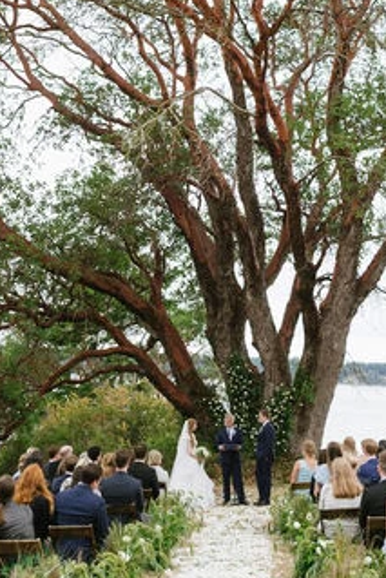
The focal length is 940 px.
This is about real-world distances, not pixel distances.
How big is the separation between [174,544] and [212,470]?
773 cm

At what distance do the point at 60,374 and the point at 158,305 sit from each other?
233cm

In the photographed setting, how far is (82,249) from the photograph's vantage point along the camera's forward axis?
1756 cm

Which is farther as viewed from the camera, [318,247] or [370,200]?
[318,247]

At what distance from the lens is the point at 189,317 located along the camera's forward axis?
2345cm

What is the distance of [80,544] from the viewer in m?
8.45

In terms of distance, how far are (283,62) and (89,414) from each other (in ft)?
27.6

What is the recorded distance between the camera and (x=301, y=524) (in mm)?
10423

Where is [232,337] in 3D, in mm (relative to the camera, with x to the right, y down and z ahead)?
(771, 918, 18667)

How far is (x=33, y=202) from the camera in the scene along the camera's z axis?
17.9 metres

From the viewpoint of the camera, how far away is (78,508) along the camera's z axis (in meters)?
8.37

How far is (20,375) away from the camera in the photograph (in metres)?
18.1

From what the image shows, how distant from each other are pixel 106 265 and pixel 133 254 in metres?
0.66

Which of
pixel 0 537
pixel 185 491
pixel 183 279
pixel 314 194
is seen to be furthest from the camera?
pixel 183 279

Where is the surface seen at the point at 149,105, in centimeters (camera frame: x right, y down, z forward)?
(-74, -309, 1575)

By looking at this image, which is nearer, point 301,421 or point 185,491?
point 185,491

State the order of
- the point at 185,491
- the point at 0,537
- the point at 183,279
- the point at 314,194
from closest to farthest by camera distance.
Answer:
the point at 0,537 < the point at 185,491 < the point at 314,194 < the point at 183,279

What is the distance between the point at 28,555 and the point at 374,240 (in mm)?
10008

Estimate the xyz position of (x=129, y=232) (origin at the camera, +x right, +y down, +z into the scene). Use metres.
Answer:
(-1.22, -1.09, 18.16)

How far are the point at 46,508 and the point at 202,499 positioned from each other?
20.2 feet

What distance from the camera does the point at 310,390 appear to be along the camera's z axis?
681 inches

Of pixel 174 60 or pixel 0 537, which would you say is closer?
pixel 0 537

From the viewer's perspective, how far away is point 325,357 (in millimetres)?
17294
